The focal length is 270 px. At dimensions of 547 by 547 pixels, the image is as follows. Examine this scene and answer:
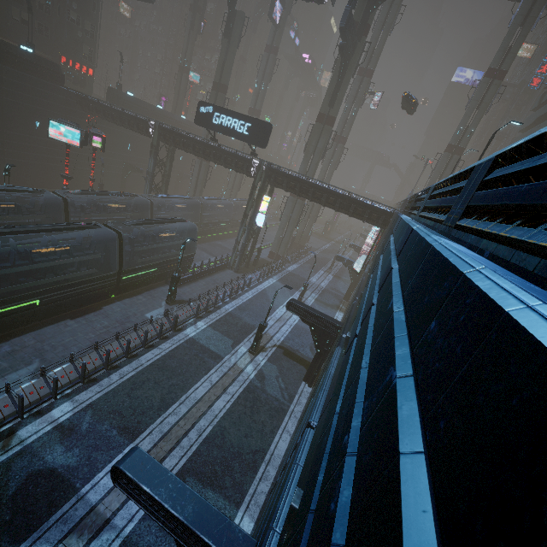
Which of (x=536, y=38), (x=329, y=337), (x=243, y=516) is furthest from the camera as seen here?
(x=536, y=38)

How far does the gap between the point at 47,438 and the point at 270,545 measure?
33.9ft

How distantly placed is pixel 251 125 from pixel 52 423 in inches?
924

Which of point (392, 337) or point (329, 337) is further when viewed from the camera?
point (329, 337)

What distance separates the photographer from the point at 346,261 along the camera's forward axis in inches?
1298

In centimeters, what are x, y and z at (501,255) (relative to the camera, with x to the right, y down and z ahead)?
(203, -16, 244)

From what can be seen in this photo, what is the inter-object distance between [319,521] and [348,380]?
7.53 ft

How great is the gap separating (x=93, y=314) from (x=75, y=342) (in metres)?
2.74

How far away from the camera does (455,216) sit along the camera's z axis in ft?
15.3

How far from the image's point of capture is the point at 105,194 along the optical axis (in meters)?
23.9

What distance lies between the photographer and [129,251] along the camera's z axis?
72.9ft

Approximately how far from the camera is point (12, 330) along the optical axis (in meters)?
15.4

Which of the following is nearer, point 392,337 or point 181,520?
point 392,337

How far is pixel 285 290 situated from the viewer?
101 feet

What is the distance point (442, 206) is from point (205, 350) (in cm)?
1548

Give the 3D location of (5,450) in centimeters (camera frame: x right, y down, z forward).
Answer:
(-955, 632, 975)

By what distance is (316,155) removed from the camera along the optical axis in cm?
3350

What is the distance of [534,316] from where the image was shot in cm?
106

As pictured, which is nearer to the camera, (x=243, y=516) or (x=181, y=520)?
(x=181, y=520)

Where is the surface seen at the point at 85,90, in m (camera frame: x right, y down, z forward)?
(-30.22, -29.54, 44.06)

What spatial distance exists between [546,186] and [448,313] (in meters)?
1.60

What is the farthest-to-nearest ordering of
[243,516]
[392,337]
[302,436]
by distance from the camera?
[243,516] > [302,436] > [392,337]

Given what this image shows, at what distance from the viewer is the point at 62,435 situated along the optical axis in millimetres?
10773
